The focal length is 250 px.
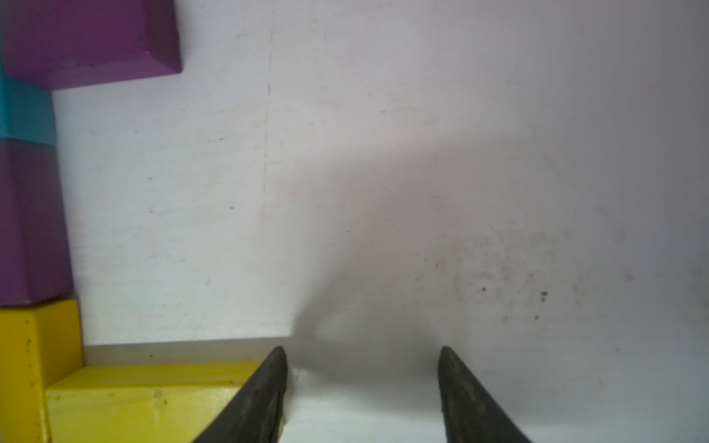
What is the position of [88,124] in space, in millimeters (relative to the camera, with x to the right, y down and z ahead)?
(-109, -36, 101)

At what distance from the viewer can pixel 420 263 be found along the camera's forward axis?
0.095 m

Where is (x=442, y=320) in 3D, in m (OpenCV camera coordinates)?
(0.033, 0.036, 0.096)

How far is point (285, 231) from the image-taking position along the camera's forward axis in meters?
0.098

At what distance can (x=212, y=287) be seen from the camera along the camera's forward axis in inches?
4.01

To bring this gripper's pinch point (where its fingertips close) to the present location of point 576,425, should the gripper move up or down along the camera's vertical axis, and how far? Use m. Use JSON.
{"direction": "down", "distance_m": 0.022}

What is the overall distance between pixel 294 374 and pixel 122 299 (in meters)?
0.080

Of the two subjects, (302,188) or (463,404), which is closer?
(463,404)

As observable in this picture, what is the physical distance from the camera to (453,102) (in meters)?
0.090

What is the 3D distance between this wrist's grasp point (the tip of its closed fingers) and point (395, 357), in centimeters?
1.6

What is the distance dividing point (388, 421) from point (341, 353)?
32 millimetres

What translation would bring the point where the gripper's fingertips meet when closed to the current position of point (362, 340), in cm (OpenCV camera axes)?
(0.2, -0.6, 0.4)

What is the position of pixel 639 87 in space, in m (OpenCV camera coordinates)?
(0.097, -0.042, 0.085)

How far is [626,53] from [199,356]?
0.630 ft

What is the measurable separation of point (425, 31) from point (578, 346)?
4.79 inches

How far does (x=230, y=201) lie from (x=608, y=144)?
0.139m

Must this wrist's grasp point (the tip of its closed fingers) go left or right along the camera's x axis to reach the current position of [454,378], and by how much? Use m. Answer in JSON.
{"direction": "right", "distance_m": 0.030}

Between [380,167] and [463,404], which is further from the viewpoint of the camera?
[380,167]

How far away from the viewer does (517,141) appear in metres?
0.089

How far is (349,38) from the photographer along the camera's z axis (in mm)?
91

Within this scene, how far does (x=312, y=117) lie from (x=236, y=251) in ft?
0.189

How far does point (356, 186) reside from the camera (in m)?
0.095

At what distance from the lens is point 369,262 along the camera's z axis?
0.097 meters

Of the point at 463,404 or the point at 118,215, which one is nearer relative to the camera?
the point at 463,404

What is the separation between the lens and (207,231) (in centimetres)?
10.0
